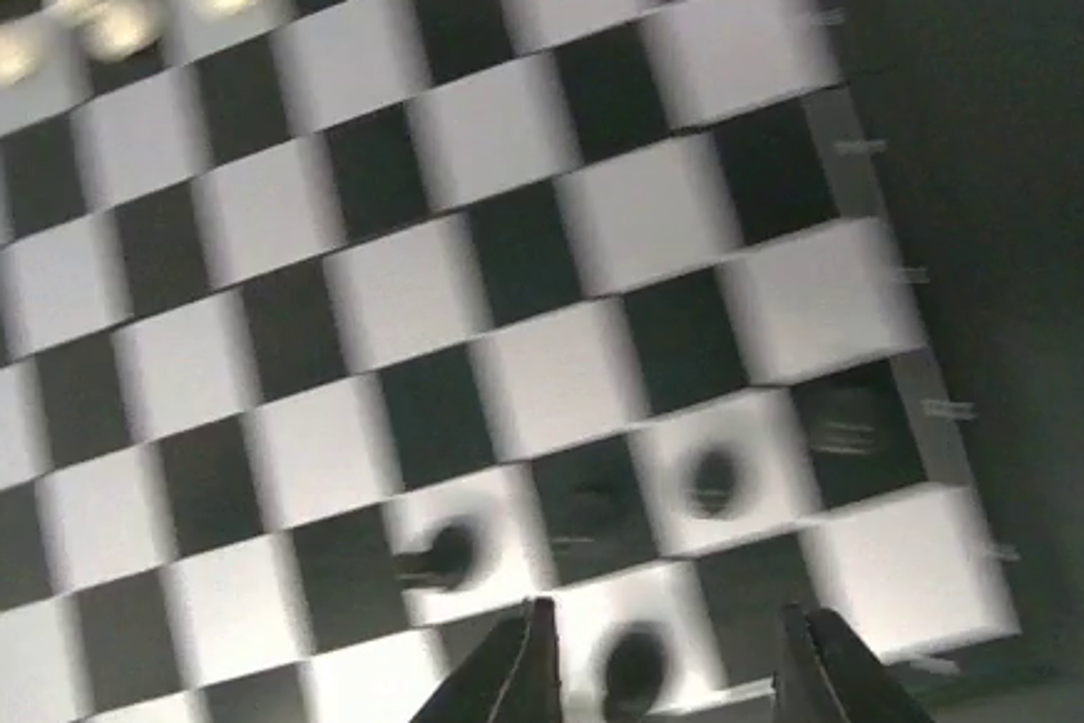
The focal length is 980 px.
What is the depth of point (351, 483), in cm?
23.6
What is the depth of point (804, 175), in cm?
22.5
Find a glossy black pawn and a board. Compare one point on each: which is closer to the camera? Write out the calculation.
Glossy black pawn: pixel (637, 659), depth ≈ 21.5 cm
Board: pixel (461, 279), depth ≈ 23.7 cm
Compare the depths: 21.5 < 23.7
Answer: glossy black pawn
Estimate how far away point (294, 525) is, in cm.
23.8
